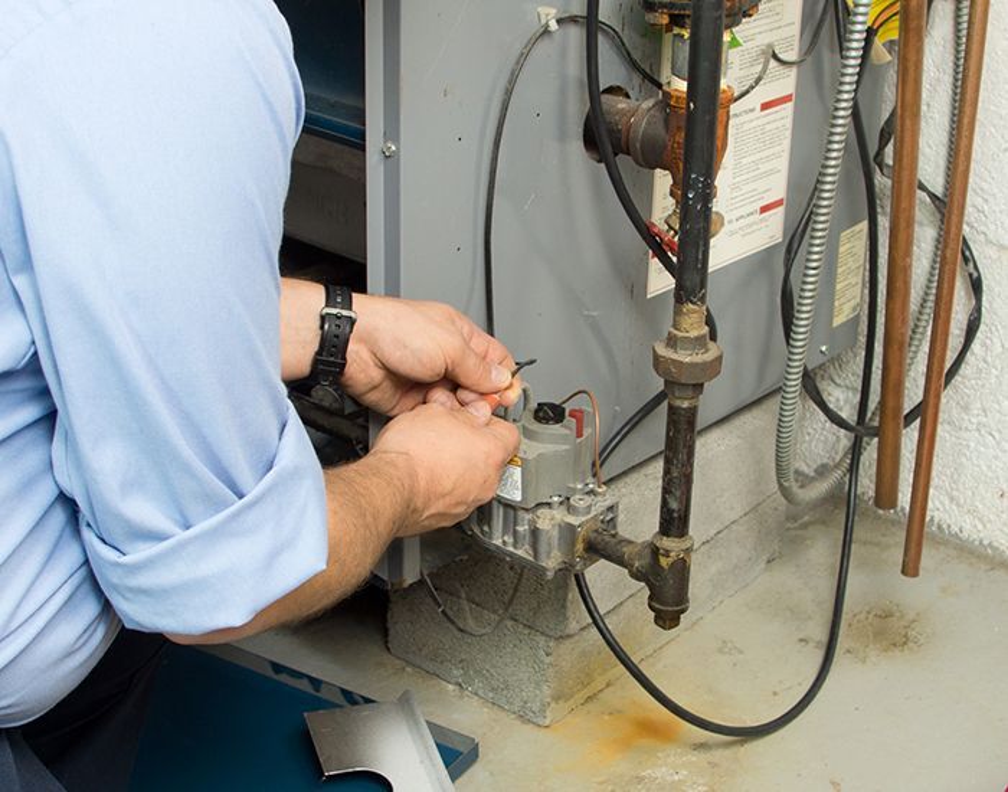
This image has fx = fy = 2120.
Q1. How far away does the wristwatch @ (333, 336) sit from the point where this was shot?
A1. 174 cm

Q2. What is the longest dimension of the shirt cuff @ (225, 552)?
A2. 16 cm

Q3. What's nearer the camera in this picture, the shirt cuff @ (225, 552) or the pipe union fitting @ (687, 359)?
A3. the shirt cuff

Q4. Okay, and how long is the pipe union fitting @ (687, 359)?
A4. 6 cm

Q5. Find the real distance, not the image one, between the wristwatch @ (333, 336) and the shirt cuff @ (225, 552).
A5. 37 cm

